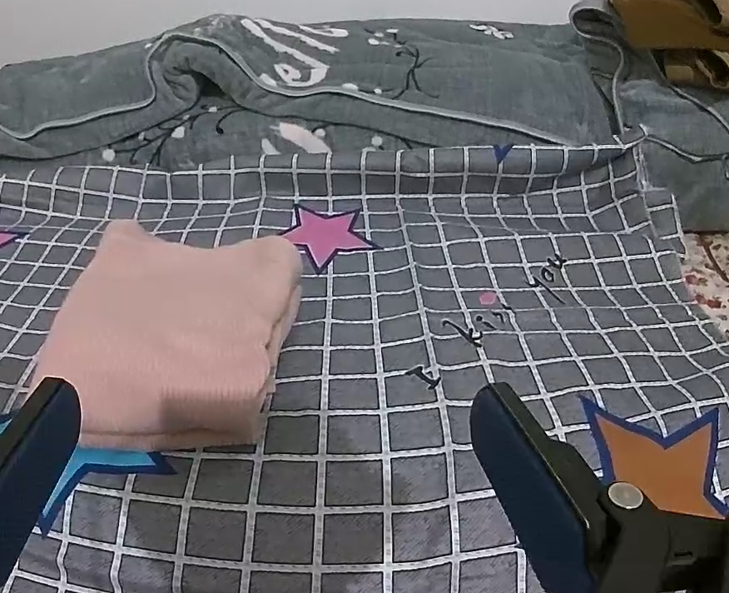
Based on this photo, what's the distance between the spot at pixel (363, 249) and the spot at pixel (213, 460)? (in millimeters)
approx. 301 mm
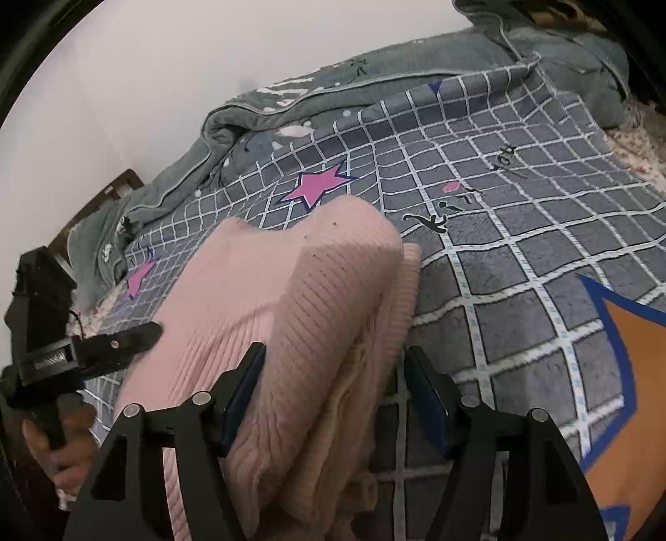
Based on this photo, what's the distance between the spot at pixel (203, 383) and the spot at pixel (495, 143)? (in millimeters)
approx. 357 mm
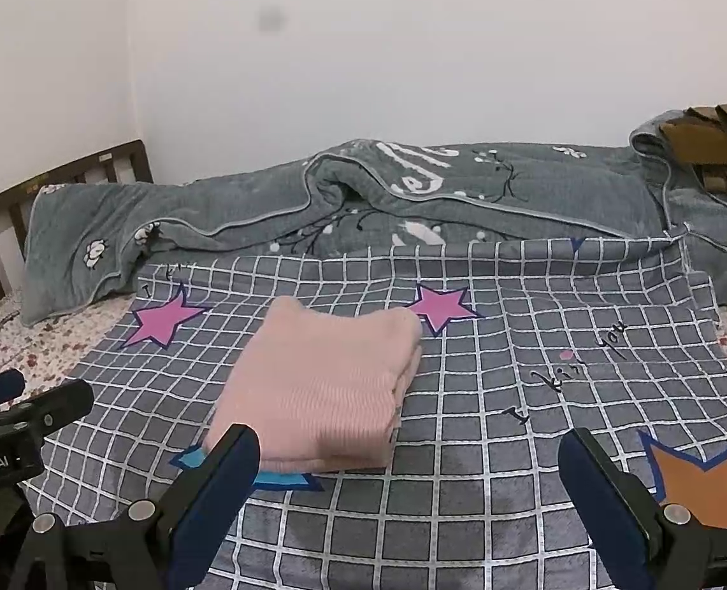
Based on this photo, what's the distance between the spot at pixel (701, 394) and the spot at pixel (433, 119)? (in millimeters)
approx. 864 mm
